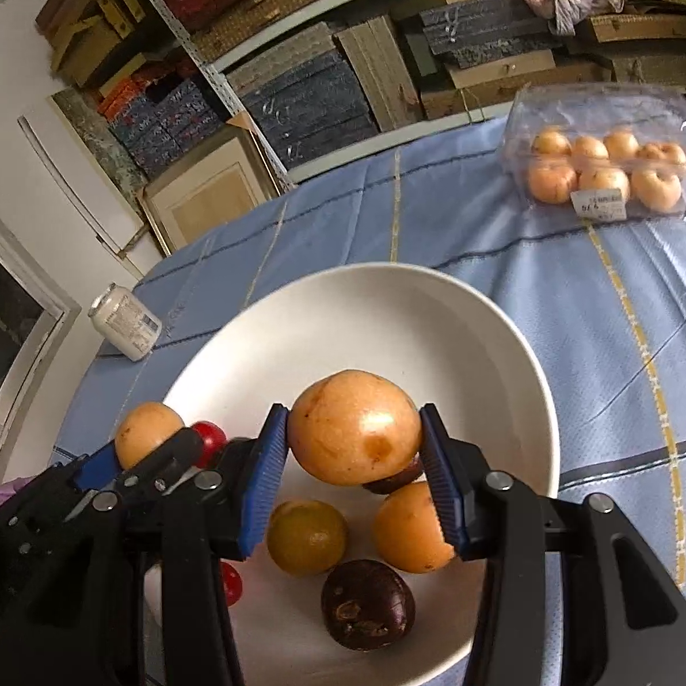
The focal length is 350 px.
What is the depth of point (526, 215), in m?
0.24
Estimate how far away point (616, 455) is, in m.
0.12
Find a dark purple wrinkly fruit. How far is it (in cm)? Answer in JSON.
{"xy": [368, 603], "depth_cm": 10.1}
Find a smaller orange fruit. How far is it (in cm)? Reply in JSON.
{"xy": [407, 529], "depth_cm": 11.4}
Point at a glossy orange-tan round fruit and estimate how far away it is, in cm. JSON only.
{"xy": [356, 425], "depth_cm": 10.3}
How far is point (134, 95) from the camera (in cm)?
103.4
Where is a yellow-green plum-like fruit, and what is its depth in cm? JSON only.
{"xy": [307, 534], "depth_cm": 12.3}
